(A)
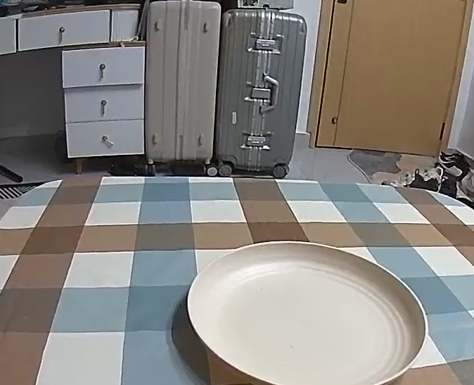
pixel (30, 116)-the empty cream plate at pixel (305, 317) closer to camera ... empty cream plate at pixel (305, 317)
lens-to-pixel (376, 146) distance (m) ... 2.88
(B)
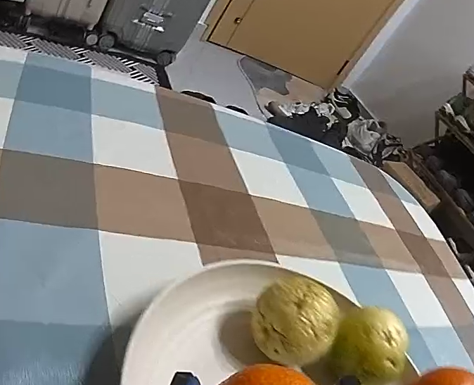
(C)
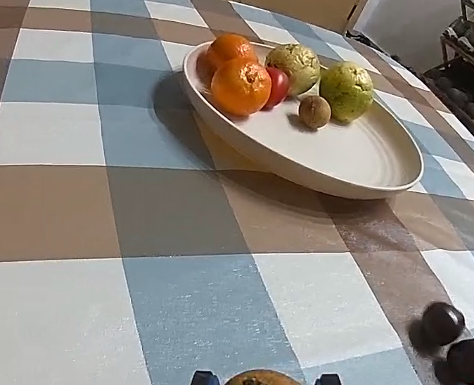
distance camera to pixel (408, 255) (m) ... 0.30
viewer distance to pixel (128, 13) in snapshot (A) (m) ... 1.77
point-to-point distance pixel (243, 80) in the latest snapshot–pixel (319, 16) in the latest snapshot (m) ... 2.88
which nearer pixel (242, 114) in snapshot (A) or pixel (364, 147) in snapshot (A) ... pixel (242, 114) in snapshot (A)
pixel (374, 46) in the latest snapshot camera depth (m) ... 2.72
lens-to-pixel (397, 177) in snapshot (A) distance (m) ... 2.40
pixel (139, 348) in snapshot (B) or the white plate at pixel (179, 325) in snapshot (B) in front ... pixel (139, 348) in snapshot (B)
